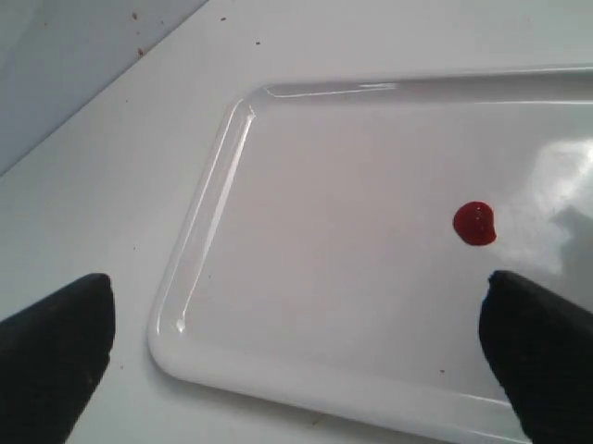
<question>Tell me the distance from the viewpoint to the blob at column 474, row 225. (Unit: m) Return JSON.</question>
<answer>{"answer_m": 0.229}</answer>
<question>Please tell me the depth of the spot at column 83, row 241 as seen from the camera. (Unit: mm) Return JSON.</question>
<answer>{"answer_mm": 298}</answer>
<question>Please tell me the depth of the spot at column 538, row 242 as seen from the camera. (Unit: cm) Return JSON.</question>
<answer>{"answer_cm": 21.7}</answer>
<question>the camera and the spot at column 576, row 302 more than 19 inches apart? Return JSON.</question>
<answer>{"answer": false}</answer>
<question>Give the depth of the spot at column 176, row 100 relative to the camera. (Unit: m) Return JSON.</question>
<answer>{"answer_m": 0.345}</answer>
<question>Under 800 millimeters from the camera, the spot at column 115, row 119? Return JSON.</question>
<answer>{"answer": true}</answer>
